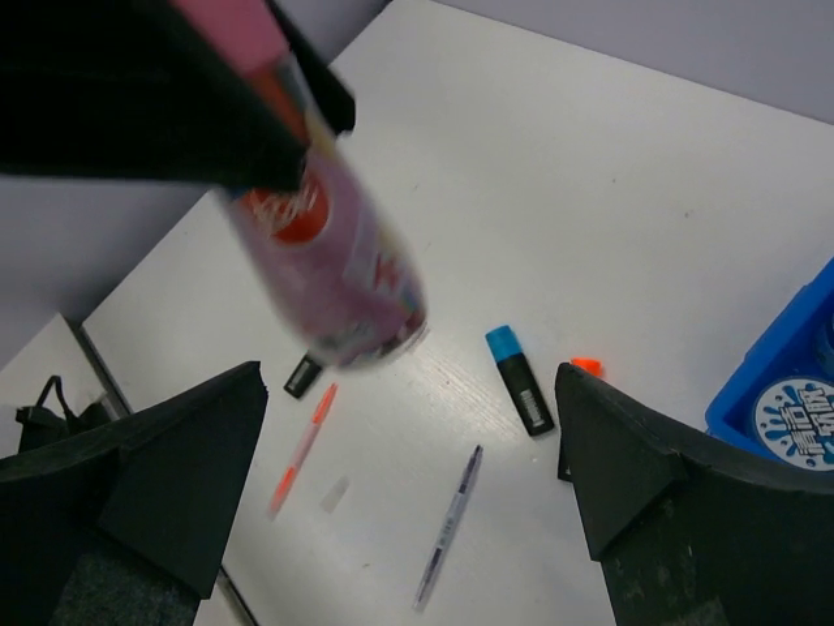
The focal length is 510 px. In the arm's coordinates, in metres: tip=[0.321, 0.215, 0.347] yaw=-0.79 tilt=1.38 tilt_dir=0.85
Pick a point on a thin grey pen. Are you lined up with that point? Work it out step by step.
Thin grey pen: at (459, 502)
Going straight down, the gripper lands at: (555, 511)
Error right in the image: about -0.081 m
Error up in the image: about 0.010 m
Image right, in the arm's axes = (cos(yaw), sin(yaw)) = (cos(-0.79), sin(-0.79)) = (0.704, -0.710)
Image up, in the arm's axes = (-sin(yaw), cos(yaw)) = (0.710, 0.704)
Move = error right * image right + error up * image up = -0.081 * (0.704, -0.710) + 0.010 * (0.710, 0.704) = (-0.050, 0.065) m
New position = tip + move = (0.321, 0.215) + (-0.050, 0.065) = (0.271, 0.280) m
Distance to move = sqrt((-0.050)^2 + 0.065^2) = 0.082 m
Lined up (within 0.02 m)? 0.082 >= 0.02, so no
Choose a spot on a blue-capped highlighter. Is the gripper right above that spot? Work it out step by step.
Blue-capped highlighter: at (508, 355)
Going straight down, the gripper lands at: (555, 511)
Error right in the image: about -0.025 m
Error up in the image: about 0.134 m
Image right, in the arm's axes = (cos(yaw), sin(yaw)) = (cos(-0.79), sin(-0.79)) = (0.704, -0.710)
Image up, in the arm's axes = (-sin(yaw), cos(yaw)) = (0.710, 0.704)
Move = error right * image right + error up * image up = -0.025 * (0.704, -0.710) + 0.134 * (0.710, 0.704) = (0.078, 0.112) m
New position = tip + move = (0.321, 0.215) + (0.078, 0.112) = (0.399, 0.327) m
Distance to move = sqrt(0.078^2 + 0.112^2) = 0.136 m
Lined up (within 0.02 m)? 0.136 >= 0.02, so no
